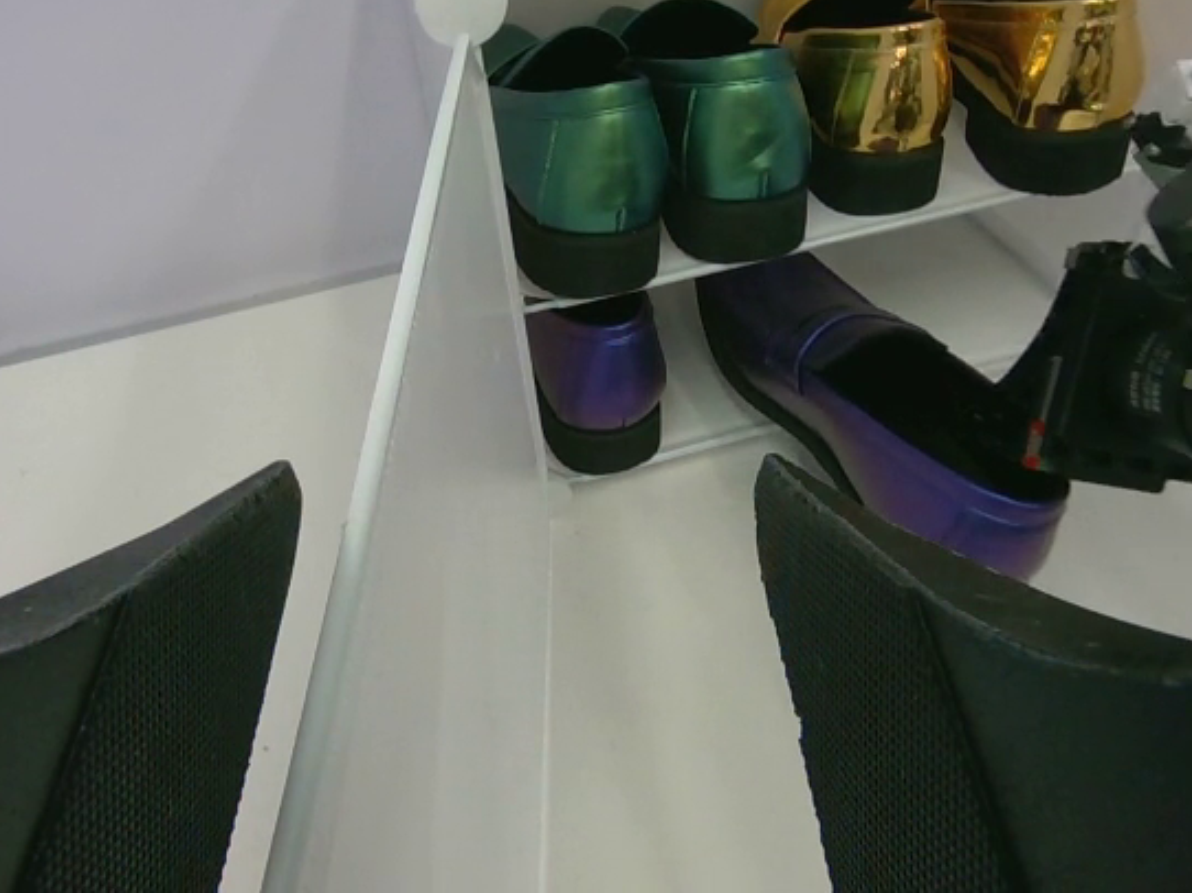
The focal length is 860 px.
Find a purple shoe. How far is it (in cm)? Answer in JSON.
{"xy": [891, 410], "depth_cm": 42.6}
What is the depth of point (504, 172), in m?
0.447
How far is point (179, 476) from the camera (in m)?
0.618
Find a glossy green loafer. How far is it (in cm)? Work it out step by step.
Position in the image: (729, 95)
Edge pixels: (670, 140), (801, 97)
Span in pixels = √((801 - 670)² + (140 - 97)²) = 138 px
True span ≈ 6.8 cm
Distance = focal length · true span / span in pixels = 860 · 6.8 / 138 = 42.4 cm
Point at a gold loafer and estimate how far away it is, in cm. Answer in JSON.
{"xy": [1047, 47], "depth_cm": 44.3}
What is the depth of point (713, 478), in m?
0.556
